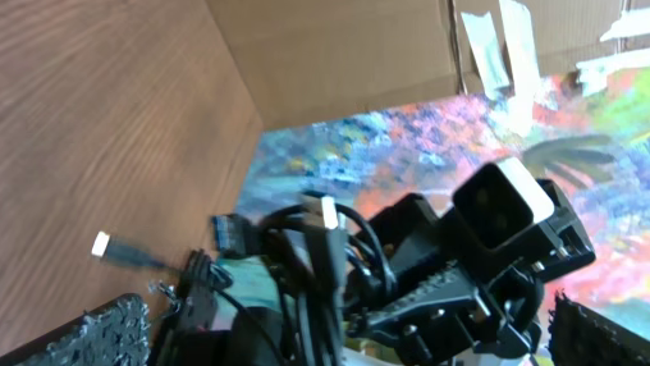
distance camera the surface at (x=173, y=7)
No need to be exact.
68 centimeters.
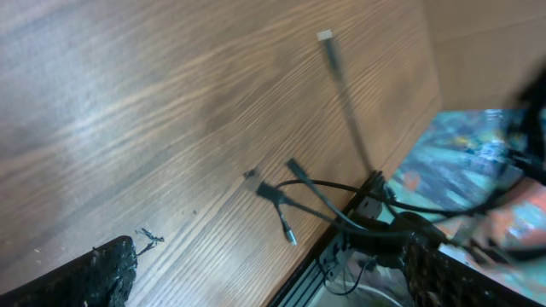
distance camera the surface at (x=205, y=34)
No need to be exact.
35 centimeters.
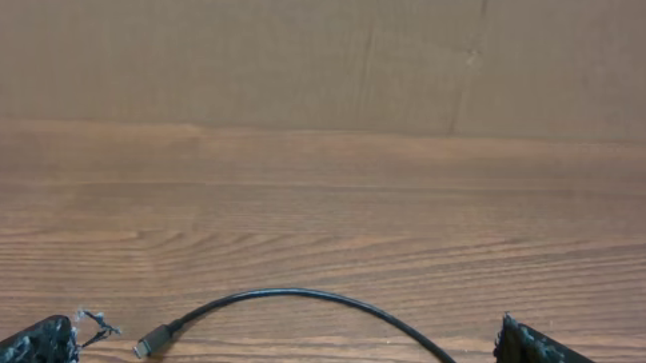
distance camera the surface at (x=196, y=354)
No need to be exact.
28 centimeters.
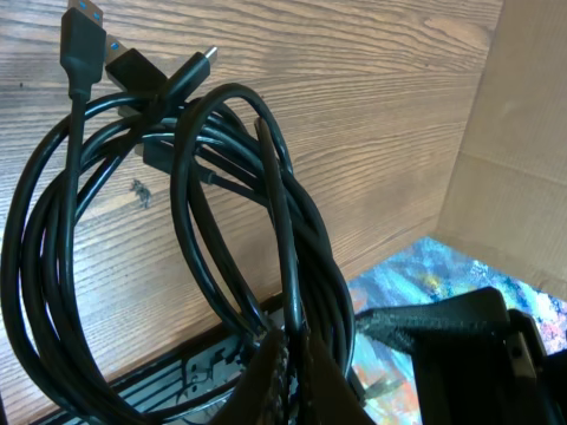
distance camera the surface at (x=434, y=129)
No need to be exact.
67 centimeters.
